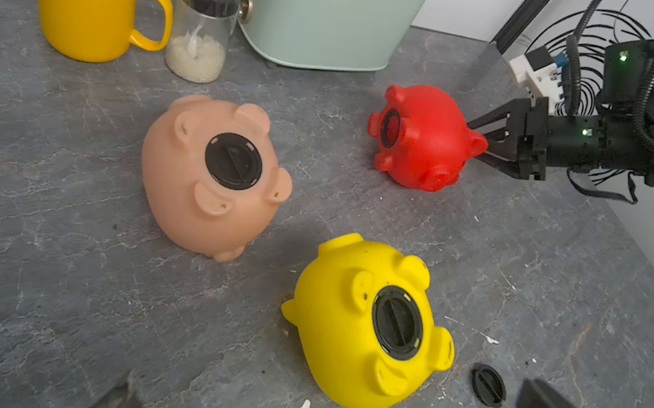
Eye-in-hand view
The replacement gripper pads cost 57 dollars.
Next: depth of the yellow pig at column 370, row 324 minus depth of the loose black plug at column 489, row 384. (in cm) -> -13.0
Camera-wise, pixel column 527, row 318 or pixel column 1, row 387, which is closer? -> pixel column 1, row 387
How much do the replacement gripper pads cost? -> 57 dollars
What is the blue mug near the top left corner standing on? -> The mug is yellow; it's on a grey surface.
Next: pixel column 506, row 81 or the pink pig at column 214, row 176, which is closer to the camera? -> pink pig at column 214, row 176
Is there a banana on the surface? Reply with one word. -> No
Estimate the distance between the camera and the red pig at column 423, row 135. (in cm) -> 43.5
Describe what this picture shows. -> Three pig-shaped objects in different colours lie on a grey marbled surface, with a black robotic gripper at the right and a mug and a jar near the top.
